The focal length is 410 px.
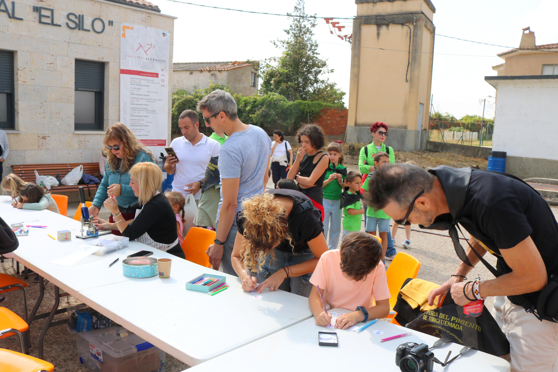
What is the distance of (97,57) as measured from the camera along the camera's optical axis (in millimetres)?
8492

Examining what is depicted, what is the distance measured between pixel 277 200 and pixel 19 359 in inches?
58.8

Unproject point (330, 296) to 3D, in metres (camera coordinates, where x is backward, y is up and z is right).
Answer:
(-2.39, -0.64, 0.30)

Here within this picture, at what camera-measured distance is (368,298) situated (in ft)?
7.68

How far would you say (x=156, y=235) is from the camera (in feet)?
11.4

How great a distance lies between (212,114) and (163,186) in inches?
143

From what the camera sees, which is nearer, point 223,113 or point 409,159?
point 223,113

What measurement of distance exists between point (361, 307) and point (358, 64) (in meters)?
16.7

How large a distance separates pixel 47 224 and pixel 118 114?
544 centimetres

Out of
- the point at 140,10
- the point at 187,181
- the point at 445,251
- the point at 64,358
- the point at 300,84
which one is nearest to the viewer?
the point at 64,358

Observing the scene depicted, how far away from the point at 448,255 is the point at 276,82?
20.8 metres

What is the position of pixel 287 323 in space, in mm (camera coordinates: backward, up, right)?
(-2035, -682, 43)

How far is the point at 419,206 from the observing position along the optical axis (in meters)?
1.71

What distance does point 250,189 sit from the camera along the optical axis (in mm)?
3109

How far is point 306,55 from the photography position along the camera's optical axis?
25.6m

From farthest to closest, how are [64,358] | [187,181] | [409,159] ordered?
1. [409,159]
2. [187,181]
3. [64,358]

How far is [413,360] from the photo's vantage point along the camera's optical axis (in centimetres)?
159

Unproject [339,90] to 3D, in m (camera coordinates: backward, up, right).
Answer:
(-26.72, 6.23, 3.94)

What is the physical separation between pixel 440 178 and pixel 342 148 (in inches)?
149

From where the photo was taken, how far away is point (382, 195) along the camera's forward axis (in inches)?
67.8

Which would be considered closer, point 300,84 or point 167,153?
point 167,153

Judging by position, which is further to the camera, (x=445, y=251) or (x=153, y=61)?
(x=153, y=61)

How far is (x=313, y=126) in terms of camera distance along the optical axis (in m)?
4.75
